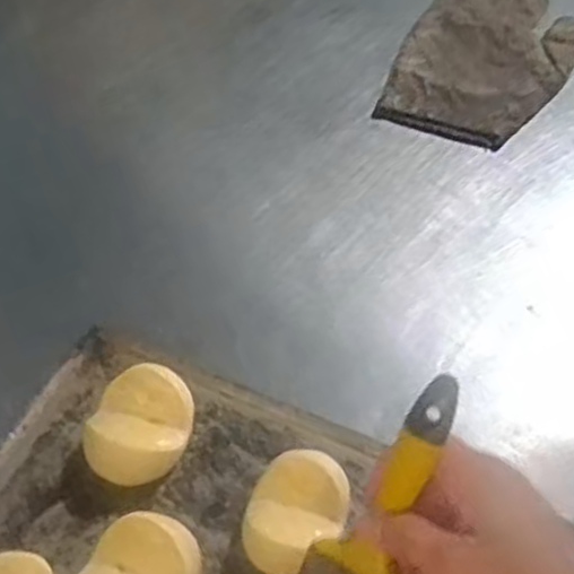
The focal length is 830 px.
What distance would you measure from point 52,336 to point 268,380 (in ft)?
0.637

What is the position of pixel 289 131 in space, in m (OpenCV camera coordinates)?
(0.003, -0.161, 0.860)

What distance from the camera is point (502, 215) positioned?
78.1cm

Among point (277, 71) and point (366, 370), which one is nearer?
point (366, 370)

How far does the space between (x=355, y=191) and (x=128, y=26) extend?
37.6 cm

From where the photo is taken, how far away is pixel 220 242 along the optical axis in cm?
77.4

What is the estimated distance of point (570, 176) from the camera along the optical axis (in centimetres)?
80.5

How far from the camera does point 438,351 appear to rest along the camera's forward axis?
68.2 centimetres

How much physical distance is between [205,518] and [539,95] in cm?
55.2

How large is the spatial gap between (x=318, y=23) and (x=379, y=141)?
0.661 ft

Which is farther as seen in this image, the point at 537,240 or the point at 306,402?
the point at 537,240

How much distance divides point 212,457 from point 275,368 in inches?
3.63

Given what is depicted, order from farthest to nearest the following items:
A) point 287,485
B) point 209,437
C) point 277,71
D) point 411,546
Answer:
point 277,71 > point 209,437 > point 287,485 > point 411,546

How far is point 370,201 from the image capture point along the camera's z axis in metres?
0.794

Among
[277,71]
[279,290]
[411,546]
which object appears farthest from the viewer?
[277,71]

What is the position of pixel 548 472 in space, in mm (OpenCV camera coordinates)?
(194, 138, 612)

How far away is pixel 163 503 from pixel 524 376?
0.303m

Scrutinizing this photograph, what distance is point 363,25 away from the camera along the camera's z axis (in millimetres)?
948

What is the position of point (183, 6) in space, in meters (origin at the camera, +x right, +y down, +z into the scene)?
(-0.124, -0.338, 1.000)

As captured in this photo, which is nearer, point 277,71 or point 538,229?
point 538,229

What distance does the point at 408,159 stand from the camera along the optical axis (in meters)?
0.823

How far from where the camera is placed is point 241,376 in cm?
68.4

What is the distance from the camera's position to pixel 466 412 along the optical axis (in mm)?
653
